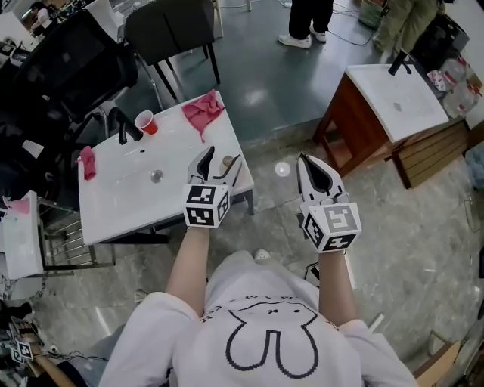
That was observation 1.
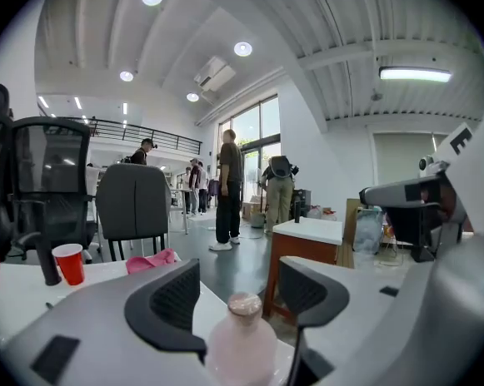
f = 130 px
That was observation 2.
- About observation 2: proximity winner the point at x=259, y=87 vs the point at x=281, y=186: the point at x=281, y=186
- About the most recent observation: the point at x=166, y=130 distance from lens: 5.07 meters
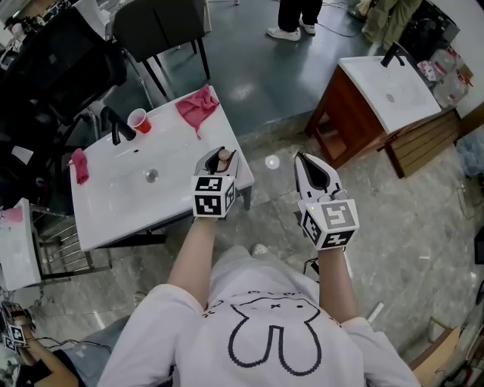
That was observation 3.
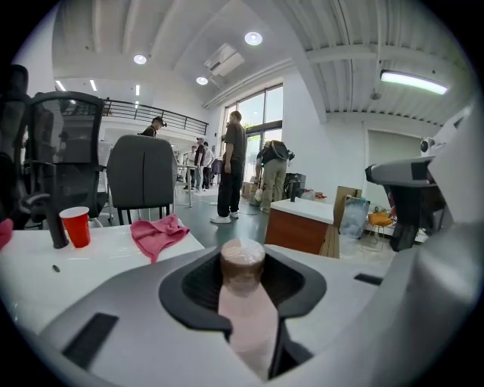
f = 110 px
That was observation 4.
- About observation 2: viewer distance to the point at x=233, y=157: 1.48 meters
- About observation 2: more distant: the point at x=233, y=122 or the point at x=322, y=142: the point at x=233, y=122
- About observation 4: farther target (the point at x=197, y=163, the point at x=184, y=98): the point at x=184, y=98
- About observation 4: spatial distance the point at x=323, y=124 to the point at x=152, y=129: 4.01 meters
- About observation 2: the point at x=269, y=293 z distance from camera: 0.71 meters
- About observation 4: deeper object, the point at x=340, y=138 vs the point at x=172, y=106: the point at x=172, y=106
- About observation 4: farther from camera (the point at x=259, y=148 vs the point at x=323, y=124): the point at x=259, y=148
